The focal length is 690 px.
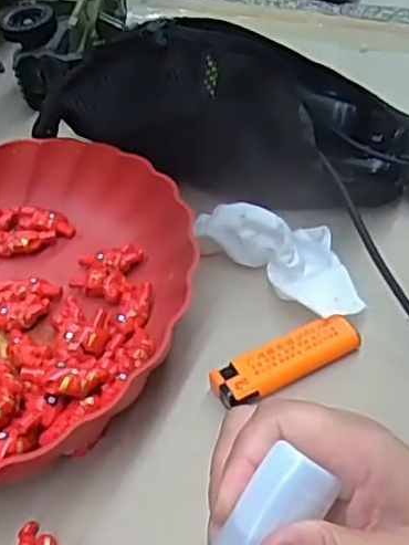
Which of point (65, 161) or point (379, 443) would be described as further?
point (65, 161)

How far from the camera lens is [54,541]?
1.042 ft

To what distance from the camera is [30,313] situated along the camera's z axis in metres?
0.403

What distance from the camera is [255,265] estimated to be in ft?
1.381

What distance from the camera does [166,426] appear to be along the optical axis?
0.356 m

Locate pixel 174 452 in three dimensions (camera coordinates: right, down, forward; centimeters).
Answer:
(-1.5, 8.8, 34.7)

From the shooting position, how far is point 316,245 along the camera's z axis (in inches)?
15.93

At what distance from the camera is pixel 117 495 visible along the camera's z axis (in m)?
0.334

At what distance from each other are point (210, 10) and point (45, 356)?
1.607ft

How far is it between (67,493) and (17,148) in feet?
0.784

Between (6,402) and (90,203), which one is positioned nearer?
(6,402)

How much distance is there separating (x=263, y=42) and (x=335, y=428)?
26.9 cm

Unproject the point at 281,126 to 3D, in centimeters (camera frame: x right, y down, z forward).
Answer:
(4.6, -8.7, 40.4)

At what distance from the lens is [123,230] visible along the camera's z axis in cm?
44.4

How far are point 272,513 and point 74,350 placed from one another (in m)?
0.158

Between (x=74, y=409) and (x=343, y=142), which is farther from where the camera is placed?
(x=343, y=142)

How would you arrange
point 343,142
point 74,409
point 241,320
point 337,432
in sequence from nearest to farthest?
point 337,432
point 74,409
point 241,320
point 343,142

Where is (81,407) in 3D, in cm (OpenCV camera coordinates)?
(-5.6, 6.1, 32.2)

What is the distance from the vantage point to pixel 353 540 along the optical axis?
23.5cm

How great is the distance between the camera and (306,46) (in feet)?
2.022

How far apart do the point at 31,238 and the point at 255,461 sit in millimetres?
260

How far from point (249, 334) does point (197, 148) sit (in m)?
0.123

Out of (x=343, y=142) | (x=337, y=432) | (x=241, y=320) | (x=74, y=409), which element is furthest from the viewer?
(x=343, y=142)
